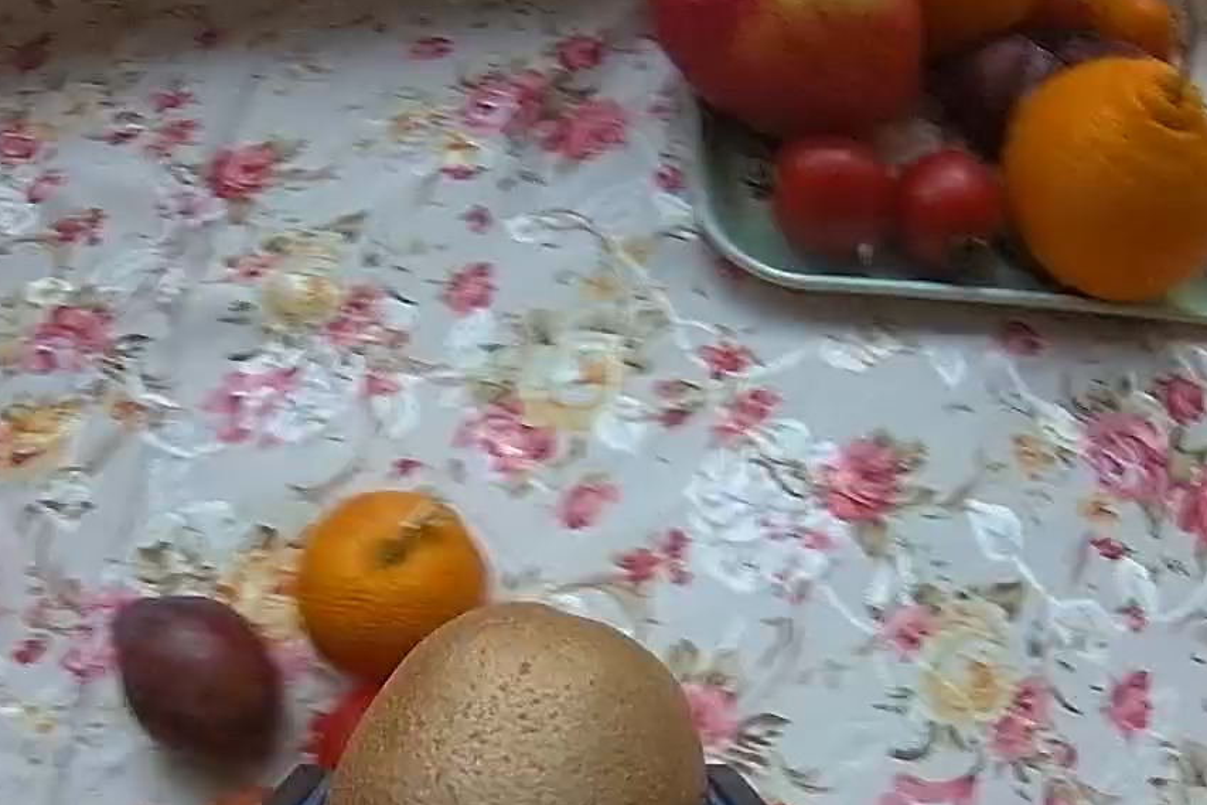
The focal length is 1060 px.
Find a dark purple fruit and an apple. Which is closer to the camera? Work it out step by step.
Dark purple fruit: pixel (197, 676), depth ≈ 21.7 cm
Apple: pixel (788, 7), depth ≈ 24.0 cm
Depths: 21.7 < 24.0
Answer: dark purple fruit
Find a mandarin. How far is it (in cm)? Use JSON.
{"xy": [388, 580], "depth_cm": 21.8}
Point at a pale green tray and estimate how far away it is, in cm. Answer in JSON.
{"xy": [1206, 302], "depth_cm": 27.0}
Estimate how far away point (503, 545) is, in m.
0.255
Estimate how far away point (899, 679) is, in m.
0.239
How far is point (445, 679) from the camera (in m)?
0.124
